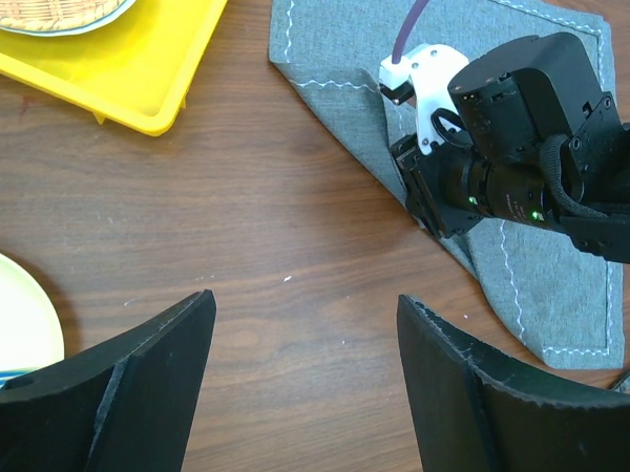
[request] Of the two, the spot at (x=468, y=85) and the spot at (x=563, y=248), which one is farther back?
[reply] the spot at (x=563, y=248)
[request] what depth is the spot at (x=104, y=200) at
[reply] approximately 37.9 cm
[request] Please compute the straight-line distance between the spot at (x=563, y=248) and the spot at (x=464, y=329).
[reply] approximately 18.1 cm
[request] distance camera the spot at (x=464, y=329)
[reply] approximately 46.5 cm
